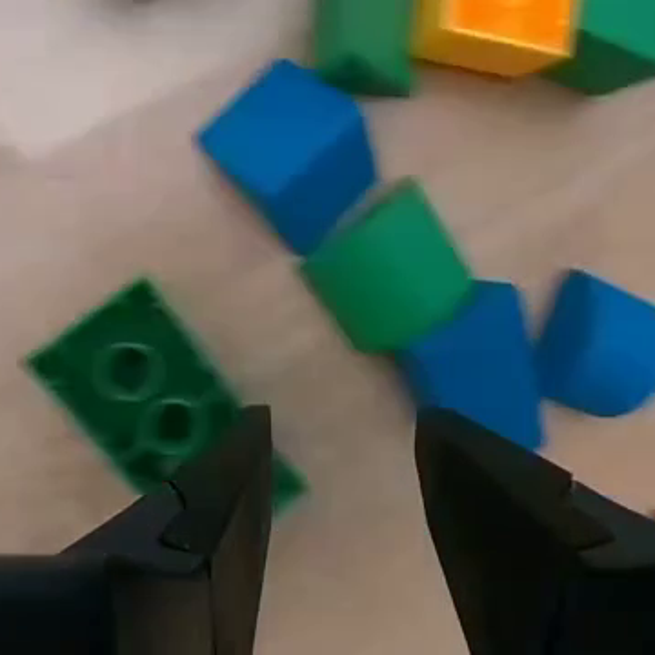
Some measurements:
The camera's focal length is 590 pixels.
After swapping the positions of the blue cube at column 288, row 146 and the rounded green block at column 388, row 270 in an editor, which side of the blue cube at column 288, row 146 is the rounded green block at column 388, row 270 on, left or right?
Left.

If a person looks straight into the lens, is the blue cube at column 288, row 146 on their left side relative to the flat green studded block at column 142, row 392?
Yes.

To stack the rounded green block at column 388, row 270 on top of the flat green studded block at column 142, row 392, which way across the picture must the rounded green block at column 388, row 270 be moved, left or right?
Left.

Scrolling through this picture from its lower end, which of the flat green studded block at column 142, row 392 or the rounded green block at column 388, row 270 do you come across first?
The flat green studded block.

